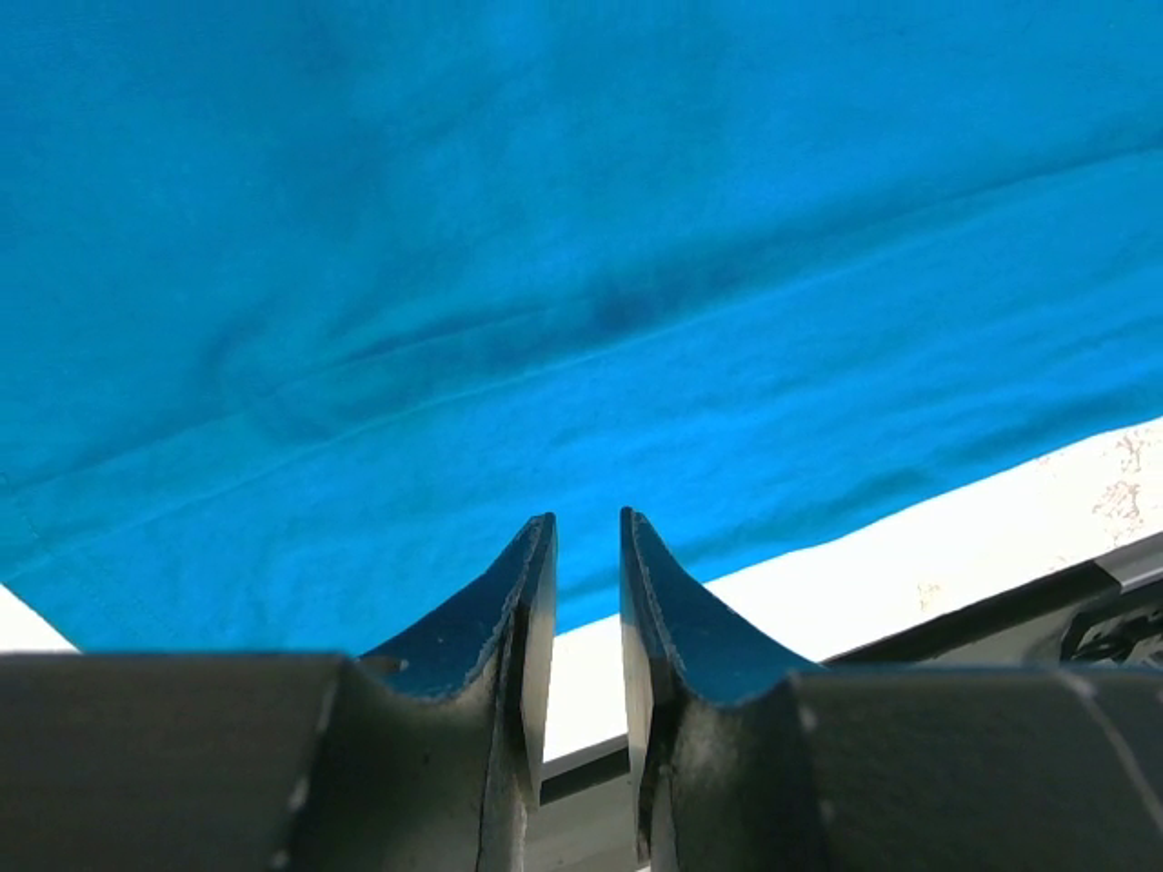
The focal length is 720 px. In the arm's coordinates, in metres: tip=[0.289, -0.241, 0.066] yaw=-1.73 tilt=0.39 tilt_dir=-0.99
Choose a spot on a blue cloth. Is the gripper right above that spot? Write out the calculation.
Blue cloth: at (373, 282)
Where the gripper would land: (526, 396)
Error right in the image: about -0.033 m
Error up in the image: about 0.038 m
Image right, in the arm's axes = (cos(yaw), sin(yaw)) = (cos(-1.73), sin(-1.73)) = (-0.159, -0.987)
Image up, in the arm's axes = (-sin(yaw), cos(yaw)) = (0.987, -0.159)
Move = error right * image right + error up * image up = -0.033 * (-0.159, -0.987) + 0.038 * (0.987, -0.159) = (0.043, 0.027) m
New position = tip + move = (0.289, -0.241) + (0.043, 0.027) = (0.332, -0.214) m
Length of the move = sqrt(0.043^2 + 0.027^2) = 0.051 m
Lined up (within 0.02 m)? 0.051 >= 0.02, so no
